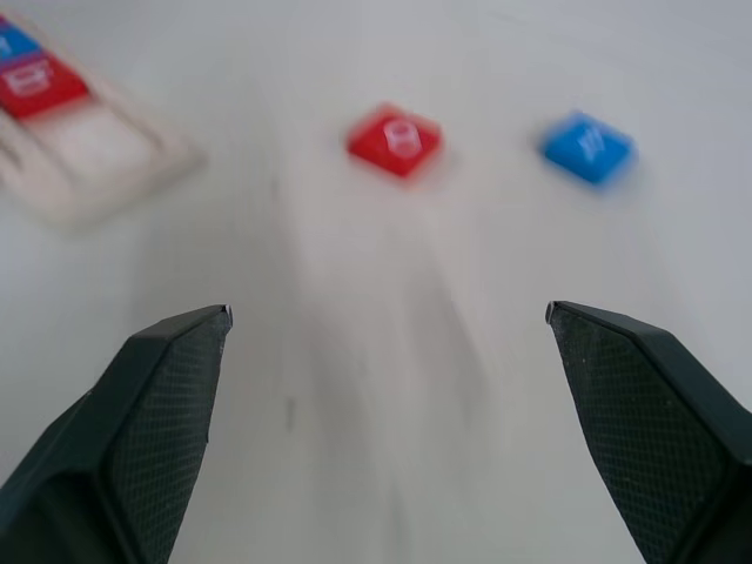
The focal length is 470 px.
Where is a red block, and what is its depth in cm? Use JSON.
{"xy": [397, 141], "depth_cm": 20.1}
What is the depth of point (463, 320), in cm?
15.9
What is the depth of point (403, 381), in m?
0.145
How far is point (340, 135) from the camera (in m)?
0.207
